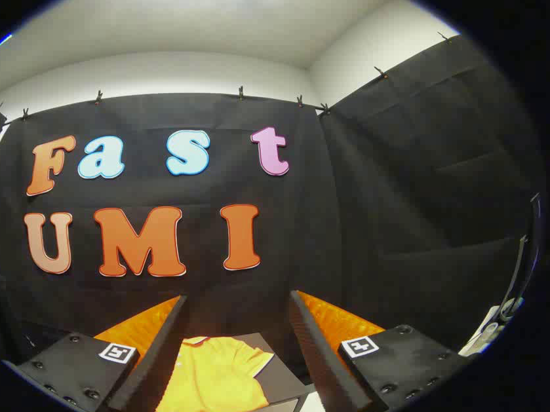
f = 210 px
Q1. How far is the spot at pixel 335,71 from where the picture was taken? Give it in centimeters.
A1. 160.7 centimeters

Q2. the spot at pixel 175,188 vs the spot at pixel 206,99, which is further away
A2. the spot at pixel 206,99

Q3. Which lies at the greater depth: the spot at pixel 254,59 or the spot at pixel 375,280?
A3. the spot at pixel 254,59

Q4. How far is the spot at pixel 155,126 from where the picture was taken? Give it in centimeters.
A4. 83.5 centimeters

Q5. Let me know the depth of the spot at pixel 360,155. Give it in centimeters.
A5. 98.3 centimeters

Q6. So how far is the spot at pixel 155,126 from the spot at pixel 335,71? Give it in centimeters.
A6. 175.0 centimeters

